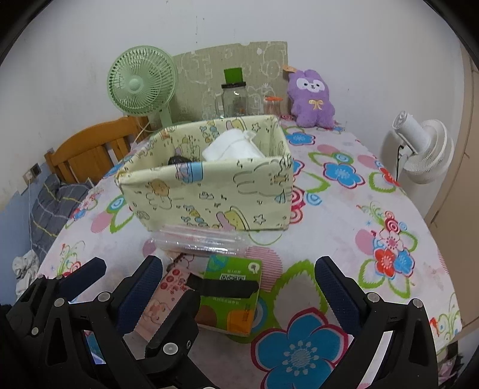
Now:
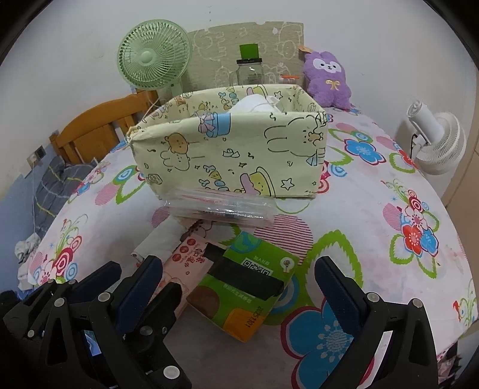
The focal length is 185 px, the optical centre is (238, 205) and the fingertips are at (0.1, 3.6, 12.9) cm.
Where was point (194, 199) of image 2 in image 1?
[176, 236]
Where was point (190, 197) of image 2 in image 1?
[173, 235]
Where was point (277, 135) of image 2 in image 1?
[245, 179]
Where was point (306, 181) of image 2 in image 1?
[276, 216]
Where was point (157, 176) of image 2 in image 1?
[145, 213]
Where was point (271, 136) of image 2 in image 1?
[240, 180]
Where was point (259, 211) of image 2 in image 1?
[232, 246]
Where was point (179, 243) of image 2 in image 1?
[166, 273]
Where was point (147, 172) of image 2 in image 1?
[136, 210]
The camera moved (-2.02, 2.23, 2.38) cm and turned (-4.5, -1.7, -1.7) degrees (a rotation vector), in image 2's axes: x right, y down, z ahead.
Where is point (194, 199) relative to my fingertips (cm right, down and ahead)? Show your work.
Match in image 1: (176, 236)
Lens distortion: too large to triangulate
Depth by eye ≈ 16.5 cm
Right of the camera = (x − centre x) × depth ÷ focal length = (194 − 238) × 16.5 ÷ 185 = -3.9 cm
Down from the camera = (y − centre y) × depth ÷ focal length = (199 − 205) × 16.5 ÷ 185 = -0.5 cm
Offset = (right, down, depth) − fingertips = (-3.9, -0.5, 16.5) − (0.1, 3.6, 12.9) = (-4.0, -4.1, 3.6) cm
Is that point where the fingertips would close? no
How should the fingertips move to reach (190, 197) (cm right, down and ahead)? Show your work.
Match in image 1: (173, 235)
Lens distortion: too large to triangulate
Depth by eye ≈ 16.6 cm
Right of the camera = (x − centre x) × depth ÷ focal length = (190 − 238) × 16.6 ÷ 185 = -4.3 cm
Down from the camera = (y − centre y) × depth ÷ focal length = (197 − 205) × 16.6 ÷ 185 = -0.7 cm
Offset = (right, down, depth) − fingertips = (-4.3, -0.7, 16.6) − (0.1, 3.6, 12.9) = (-4.4, -4.3, 3.7) cm
Is that point where the fingertips would close? no
